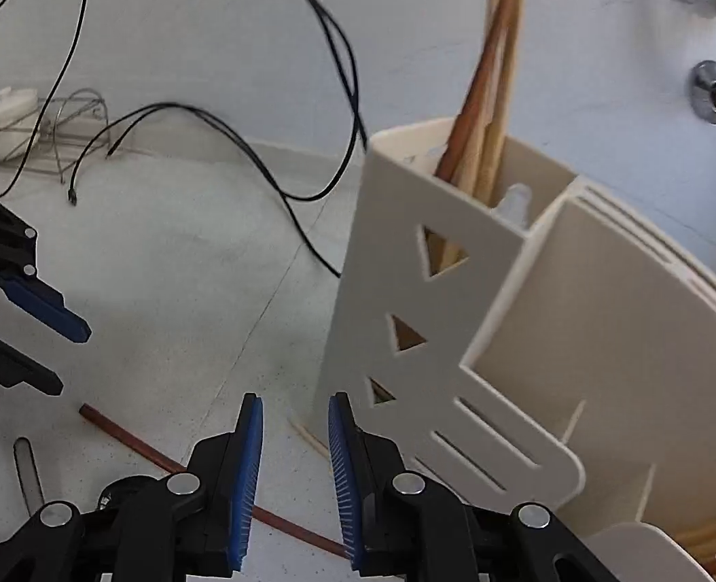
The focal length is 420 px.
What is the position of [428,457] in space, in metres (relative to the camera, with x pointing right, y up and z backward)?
(0.031, -0.067, -0.160)

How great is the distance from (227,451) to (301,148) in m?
0.385

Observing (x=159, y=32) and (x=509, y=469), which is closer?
(x=509, y=469)

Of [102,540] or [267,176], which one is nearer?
[102,540]

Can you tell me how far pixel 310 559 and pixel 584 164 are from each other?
40.6 centimetres

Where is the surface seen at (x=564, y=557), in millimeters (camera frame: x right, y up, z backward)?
(41, -48, -60)

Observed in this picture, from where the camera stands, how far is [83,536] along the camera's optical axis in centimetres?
5.5

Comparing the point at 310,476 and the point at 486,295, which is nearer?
the point at 486,295

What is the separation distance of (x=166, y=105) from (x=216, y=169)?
0.102 meters

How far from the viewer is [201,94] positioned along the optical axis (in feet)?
1.317

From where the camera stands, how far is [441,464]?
155 millimetres

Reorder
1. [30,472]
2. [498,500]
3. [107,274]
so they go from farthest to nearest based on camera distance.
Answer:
[107,274], [30,472], [498,500]

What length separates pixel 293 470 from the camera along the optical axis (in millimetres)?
213

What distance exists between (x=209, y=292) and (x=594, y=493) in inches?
10.96

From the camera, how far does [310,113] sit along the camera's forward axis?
398mm

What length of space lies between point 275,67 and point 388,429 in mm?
358

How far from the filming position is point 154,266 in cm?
30.7

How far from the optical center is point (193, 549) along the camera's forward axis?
60mm

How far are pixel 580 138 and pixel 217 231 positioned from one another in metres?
0.358

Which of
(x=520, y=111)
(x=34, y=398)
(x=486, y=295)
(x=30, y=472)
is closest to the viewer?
(x=486, y=295)

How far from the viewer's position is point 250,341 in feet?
0.892

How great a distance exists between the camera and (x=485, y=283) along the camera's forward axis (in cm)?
11.1

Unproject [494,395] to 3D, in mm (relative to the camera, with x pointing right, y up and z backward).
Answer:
(44, -32, -124)
